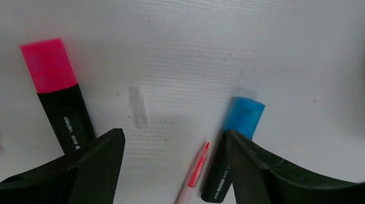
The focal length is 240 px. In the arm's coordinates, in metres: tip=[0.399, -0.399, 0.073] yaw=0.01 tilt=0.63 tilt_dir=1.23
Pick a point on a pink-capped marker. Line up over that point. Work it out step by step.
Pink-capped marker: at (55, 94)
Where the gripper would land: (161, 108)
Error right in the picture ≈ -0.073 m
Error up in the picture ≈ 0.021 m
Picture right, in the arm's axes = (cos(yaw), sin(yaw)) = (cos(0.01), sin(0.01)) = (1.000, 0.010)
Picture up, in the arm's axes = (-sin(yaw), cos(yaw)) = (-0.010, 1.000)
Move = error right × picture right + error up × picture up = -0.073 × (1.000, 0.010) + 0.021 × (-0.010, 1.000) = (-0.073, 0.020) m
New position = tip + move = (0.399, -0.399) + (-0.073, 0.020) = (0.326, -0.379) m
Length of the move = √((-0.073)² + 0.020²) = 0.076 m
Lined up before moving (within 0.02 m)? 0.076 ≥ 0.02, so no
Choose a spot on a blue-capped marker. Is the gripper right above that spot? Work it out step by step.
Blue-capped marker: at (244, 117)
Where the gripper would land: (161, 108)
Error right in the picture ≈ 0.068 m
Error up in the picture ≈ -0.009 m
Picture right, in the arm's axes = (cos(yaw), sin(yaw)) = (cos(0.01), sin(0.01)) = (1.000, 0.010)
Picture up, in the arm's axes = (-sin(yaw), cos(yaw)) = (-0.010, 1.000)
Move = error right × picture right + error up × picture up = 0.068 × (1.000, 0.010) + (-0.009) × (-0.010, 1.000) = (0.068, -0.008) m
New position = tip + move = (0.399, -0.399) + (0.068, -0.008) = (0.467, -0.407) m
Length of the move = √(0.068² + (-0.008)²) = 0.068 m
Lined up (within 0.02 m)? 0.068 ≥ 0.02, so no
